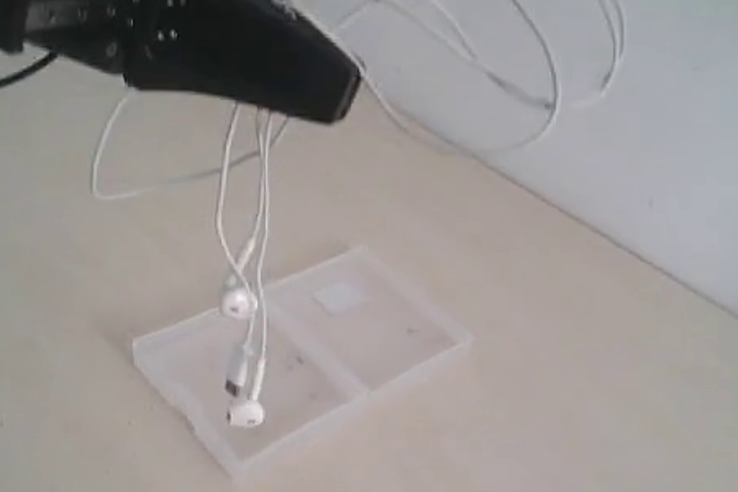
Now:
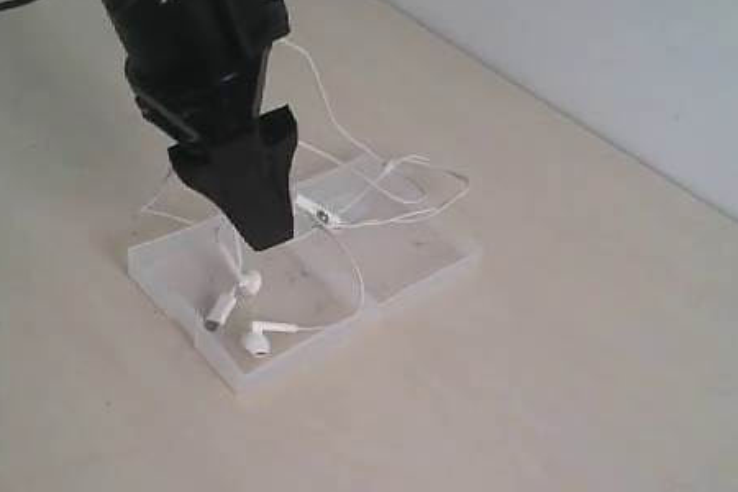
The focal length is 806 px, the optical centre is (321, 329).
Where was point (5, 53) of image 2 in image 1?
[19, 148]
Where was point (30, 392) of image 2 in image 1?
[36, 486]
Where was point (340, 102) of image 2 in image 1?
[336, 191]
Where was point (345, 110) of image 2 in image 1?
[341, 199]
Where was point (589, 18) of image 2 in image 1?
[571, 113]
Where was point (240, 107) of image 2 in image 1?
moved
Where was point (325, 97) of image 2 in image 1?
[322, 186]
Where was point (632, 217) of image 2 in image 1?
[617, 301]
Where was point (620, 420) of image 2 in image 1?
out of view
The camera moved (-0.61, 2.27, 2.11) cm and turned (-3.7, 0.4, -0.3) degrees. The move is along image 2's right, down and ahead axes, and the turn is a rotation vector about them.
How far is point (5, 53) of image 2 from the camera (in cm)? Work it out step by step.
In image 1: (19, 148)
Lens distortion: small
Without the rotation = (19, 148) rotated by (3.7, -0.4, 0.3) degrees = (8, 90)
Parallax in y = 90 - 53 = 37 px
Pixels from centre = 90 - 329 = -239 px
Depth = (focal length × move down - pixels from centre × move ahead) / parallax = (806 × 2.27 - (-239) × 2.11) / 37 = (1829.62 - (-504.29)) / 37 = 2333.91 / 37 = 63.1 cm
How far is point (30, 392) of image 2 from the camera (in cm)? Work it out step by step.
In image 1: (36, 486)
Lens distortion: small
Without the rotation = (36, 486) rotated by (3.7, -0.4, 0.3) degrees = (32, 431)
Parallax in y = 431 - 392 = 39 px
Pixels from centre = 431 - 329 = 102 px
Depth = (focal length × move down - pixels from centre × move ahead) / parallax = (806 × 2.27 - 102 × 2.11) / 39 = (1829.62 - 215.22) / 39 = 1614.4 / 39 = 41.4 cm
